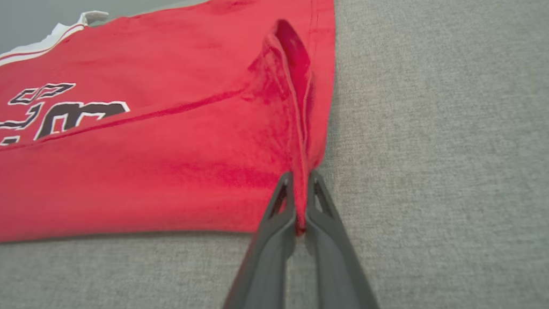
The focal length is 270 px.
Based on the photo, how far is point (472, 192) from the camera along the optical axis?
0.106m

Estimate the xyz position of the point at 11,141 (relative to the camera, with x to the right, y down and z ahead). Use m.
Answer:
(-0.194, -0.010, 0.199)

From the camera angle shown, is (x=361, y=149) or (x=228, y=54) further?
(x=228, y=54)

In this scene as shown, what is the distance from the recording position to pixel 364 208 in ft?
0.373

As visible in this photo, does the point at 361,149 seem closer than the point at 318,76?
Yes

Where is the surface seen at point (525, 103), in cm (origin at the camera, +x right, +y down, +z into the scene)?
(12.5, -2.6, 12.2)

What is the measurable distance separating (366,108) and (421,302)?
9.5 centimetres

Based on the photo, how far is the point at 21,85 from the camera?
0.258 metres

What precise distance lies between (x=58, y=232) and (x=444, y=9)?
280 mm

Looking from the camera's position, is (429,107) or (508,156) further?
(429,107)

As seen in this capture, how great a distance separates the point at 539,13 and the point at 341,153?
17.0 centimetres

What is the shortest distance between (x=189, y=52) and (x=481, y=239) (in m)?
0.218

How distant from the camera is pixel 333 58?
16.7 cm

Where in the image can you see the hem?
(299, 180)

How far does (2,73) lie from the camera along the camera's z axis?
288 millimetres

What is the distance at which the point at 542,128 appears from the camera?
11.3 centimetres

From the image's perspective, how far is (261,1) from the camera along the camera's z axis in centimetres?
23.3

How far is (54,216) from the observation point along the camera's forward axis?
0.488 ft
